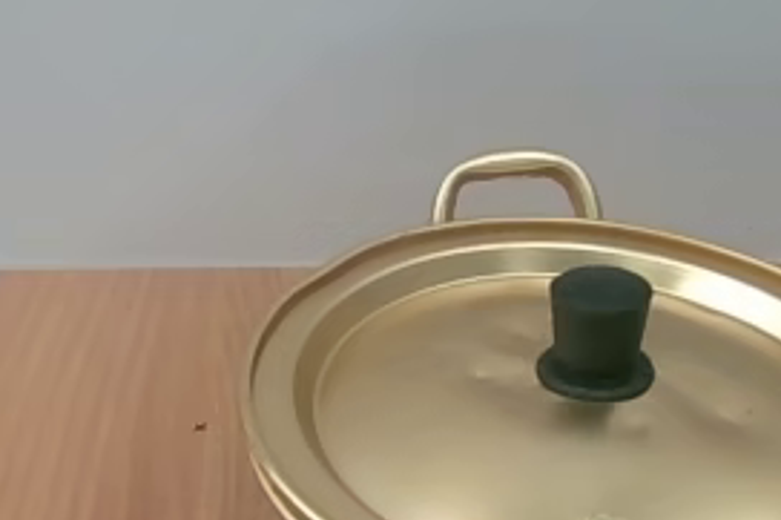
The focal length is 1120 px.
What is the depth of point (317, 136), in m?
0.451
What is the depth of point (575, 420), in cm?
25.5
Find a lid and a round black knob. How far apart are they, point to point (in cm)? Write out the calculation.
Lid: pixel (544, 426), depth ≈ 25.5 cm
Round black knob: pixel (595, 363), depth ≈ 25.9 cm
Difference in the image plane ≈ 1.9 cm
Depth difference = 25.9 - 25.5 = 0.4 cm
Total distance = sqrt(difference in the image plane^2 + depth difference^2) = sqrt(1.9^2 + 0.4^2) = 1.9 cm
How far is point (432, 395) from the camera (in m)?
0.269
